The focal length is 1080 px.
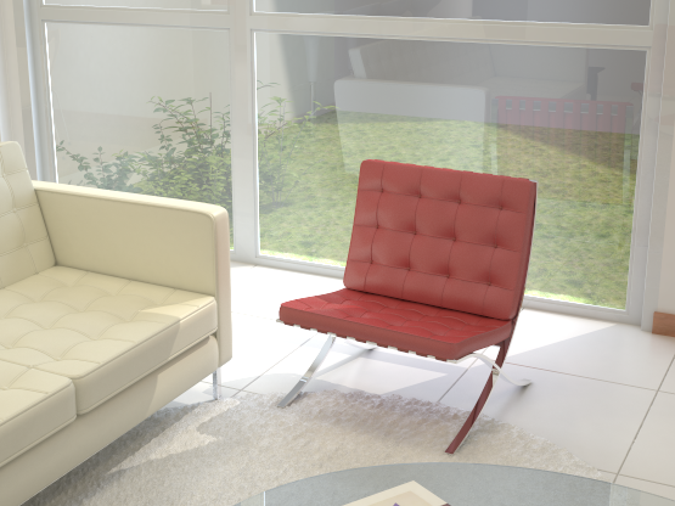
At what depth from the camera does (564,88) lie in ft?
15.1

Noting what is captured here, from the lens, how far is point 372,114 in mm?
5015

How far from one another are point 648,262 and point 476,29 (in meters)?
1.23

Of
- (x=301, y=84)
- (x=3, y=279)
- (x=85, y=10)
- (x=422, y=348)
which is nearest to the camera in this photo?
(x=422, y=348)

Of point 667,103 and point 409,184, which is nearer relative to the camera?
point 409,184

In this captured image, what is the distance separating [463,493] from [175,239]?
1.62m

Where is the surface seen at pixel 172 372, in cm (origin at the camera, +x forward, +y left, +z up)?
(358, 55, -40)

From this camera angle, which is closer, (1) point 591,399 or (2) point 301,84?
(1) point 591,399

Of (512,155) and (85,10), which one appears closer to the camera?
(512,155)

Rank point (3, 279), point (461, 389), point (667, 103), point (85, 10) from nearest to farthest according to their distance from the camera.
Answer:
1. point (3, 279)
2. point (461, 389)
3. point (667, 103)
4. point (85, 10)

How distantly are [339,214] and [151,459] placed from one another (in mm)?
2008

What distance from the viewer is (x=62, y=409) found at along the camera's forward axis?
306cm

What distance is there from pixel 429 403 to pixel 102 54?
277 centimetres

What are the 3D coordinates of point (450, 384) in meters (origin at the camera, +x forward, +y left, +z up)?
(4.14, -0.43, -0.50)

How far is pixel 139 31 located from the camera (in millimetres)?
5451

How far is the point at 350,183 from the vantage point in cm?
516

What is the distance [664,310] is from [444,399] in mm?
1185

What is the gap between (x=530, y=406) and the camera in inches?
156

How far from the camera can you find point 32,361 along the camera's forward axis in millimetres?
3221

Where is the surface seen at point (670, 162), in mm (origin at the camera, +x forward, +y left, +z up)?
(4426, -1348, 368)

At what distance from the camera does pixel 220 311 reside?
151 inches

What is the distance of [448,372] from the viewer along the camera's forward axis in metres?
4.24

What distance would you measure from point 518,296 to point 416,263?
0.40 metres
